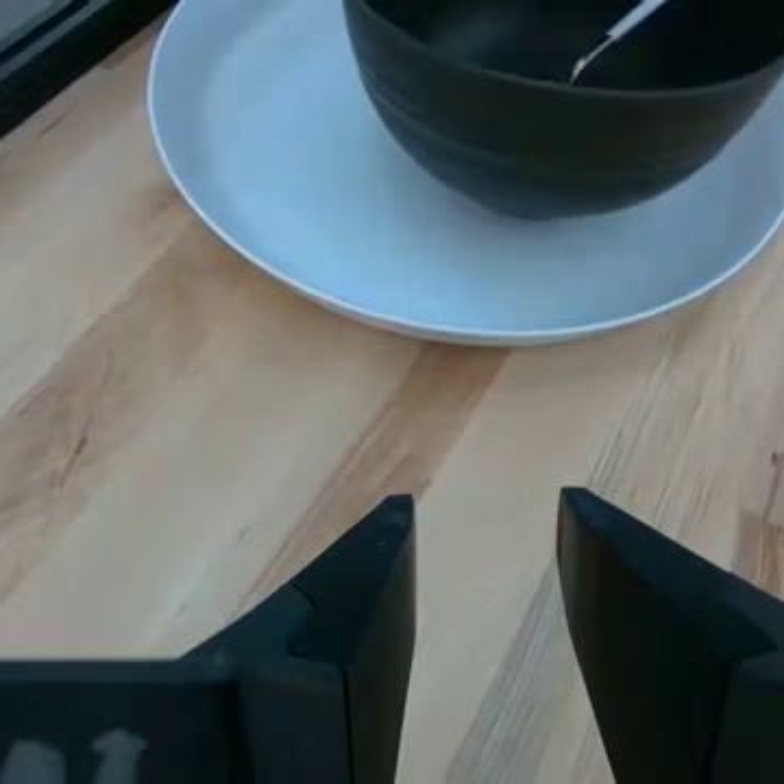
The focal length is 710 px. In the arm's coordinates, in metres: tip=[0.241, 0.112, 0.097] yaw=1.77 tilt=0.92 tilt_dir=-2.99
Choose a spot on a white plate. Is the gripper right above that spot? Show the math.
White plate: pixel (292, 173)
Where the gripper would land: (432, 666)
Offset right in the image: about -0.054 m
Offset up in the image: about 0.178 m
Image right, in the arm's axes = (cos(yaw), sin(yaw)) = (cos(1.77), sin(1.77)) = (-0.198, 0.980)
Image up, in the arm's axes = (-sin(yaw), cos(yaw)) = (-0.980, -0.198)
Move = offset right * image right + offset up * image up = -0.054 * (-0.198, 0.980) + 0.178 * (-0.980, -0.198) = (-0.164, -0.088) m
New position = tip + move = (0.241, 0.112) + (-0.164, -0.088) = (0.077, 0.024) m
Length of the move = sqrt((-0.164)^2 + (-0.088)^2) = 0.186 m
Lined up (within 0.02 m)? 0.186 >= 0.02, so no
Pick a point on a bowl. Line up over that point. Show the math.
Bowl: pixel (549, 149)
Where the gripper would land: (432, 666)
Offset right in the image: about 0.028 m
Offset up in the image: about 0.122 m
Image right, in the arm's axes = (cos(yaw), sin(yaw)) = (cos(1.77), sin(1.77)) = (-0.198, 0.980)
Image up, in the arm's axes = (-sin(yaw), cos(yaw)) = (-0.980, -0.198)
Move = offset right * image right + offset up * image up = 0.028 * (-0.198, 0.980) + 0.122 * (-0.980, -0.198) = (-0.125, 0.003) m
New position = tip + move = (0.241, 0.112) + (-0.125, 0.003) = (0.116, 0.115) m
Length of the move = sqrt((-0.125)^2 + 0.003^2) = 0.125 m
Already lined up (within 0.02 m)? 0.125 >= 0.02, so no
